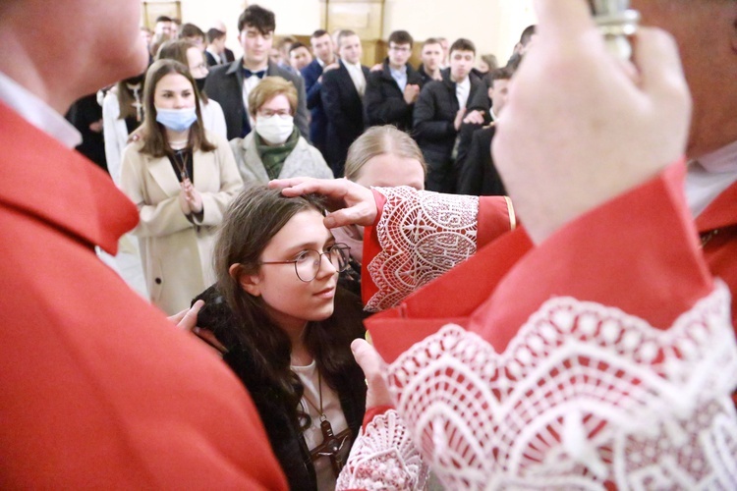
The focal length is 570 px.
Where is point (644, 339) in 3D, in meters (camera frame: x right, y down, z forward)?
(0.20, 0.07, 0.41)

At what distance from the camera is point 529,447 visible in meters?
0.43

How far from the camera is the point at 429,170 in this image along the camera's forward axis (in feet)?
12.8

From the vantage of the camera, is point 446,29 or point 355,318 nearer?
point 355,318

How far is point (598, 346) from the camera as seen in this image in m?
0.41

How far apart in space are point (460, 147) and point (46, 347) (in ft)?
11.1

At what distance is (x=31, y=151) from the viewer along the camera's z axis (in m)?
0.51

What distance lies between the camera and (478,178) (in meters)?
3.03

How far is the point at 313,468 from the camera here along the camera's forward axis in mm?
1319

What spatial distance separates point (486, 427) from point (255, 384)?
981 mm

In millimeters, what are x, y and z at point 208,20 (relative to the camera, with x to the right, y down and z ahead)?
(-2677, -3781, 9500)

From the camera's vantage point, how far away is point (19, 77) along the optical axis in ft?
1.73

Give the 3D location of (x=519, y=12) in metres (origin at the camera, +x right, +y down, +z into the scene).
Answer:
(1.57, -2.43, 5.90)

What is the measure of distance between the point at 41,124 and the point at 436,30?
334 inches

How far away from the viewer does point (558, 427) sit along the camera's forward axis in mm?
418

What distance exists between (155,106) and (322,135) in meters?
2.03

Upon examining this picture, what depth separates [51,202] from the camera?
0.51 metres

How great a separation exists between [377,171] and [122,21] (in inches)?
59.2

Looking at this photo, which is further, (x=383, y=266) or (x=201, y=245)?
(x=201, y=245)

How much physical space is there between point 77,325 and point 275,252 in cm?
100

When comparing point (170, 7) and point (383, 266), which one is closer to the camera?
point (383, 266)

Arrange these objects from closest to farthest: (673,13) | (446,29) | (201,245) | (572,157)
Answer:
1. (572,157)
2. (673,13)
3. (201,245)
4. (446,29)

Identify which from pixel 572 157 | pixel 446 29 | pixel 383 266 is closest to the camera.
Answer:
pixel 572 157
